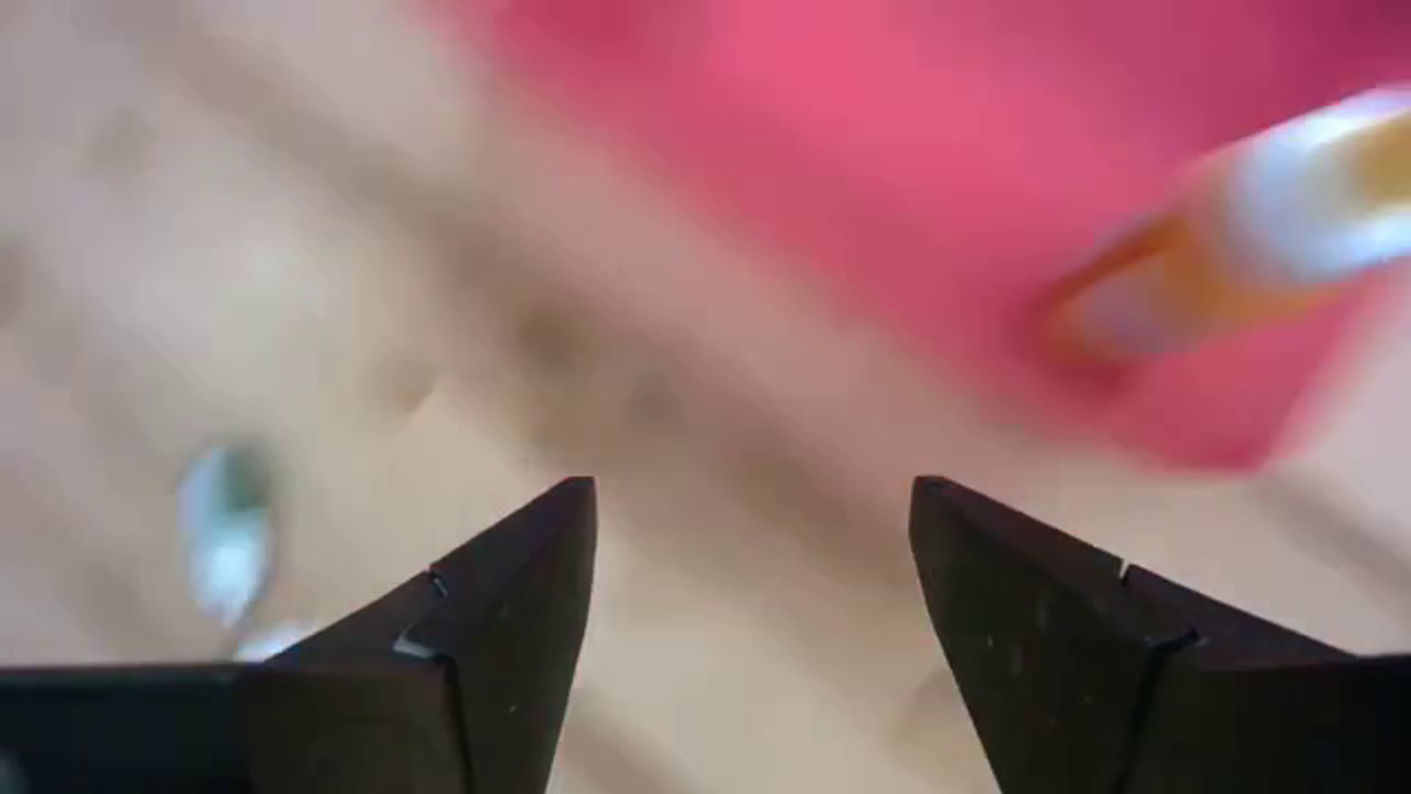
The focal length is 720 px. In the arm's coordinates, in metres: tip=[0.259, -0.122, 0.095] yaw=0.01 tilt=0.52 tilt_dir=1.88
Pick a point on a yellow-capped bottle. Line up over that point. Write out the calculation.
Yellow-capped bottle: at (1286, 219)
Spot straight below the gripper: (796, 504)
Gap right in the picture ≈ 0.083 m
Gap up in the picture ≈ 0.048 m
Picture right, in the arm's axes = (cos(yaw), sin(yaw)) = (cos(0.01), sin(0.01)) = (1.000, 0.010)
Picture up, in the arm's axes = (-sin(yaw), cos(yaw)) = (-0.010, 1.000)
Move = gap right × picture right + gap up × picture up = 0.083 × (1.000, 0.010) + 0.048 × (-0.010, 1.000) = (0.083, 0.049) m
Goal = tip + move = (0.259, -0.122) + (0.083, 0.049) = (0.342, -0.073) m
Length of the move = √(0.083² + 0.049²) = 0.096 m
Lined up before the move (within 0.02 m)? 0.096 ≥ 0.02, so no
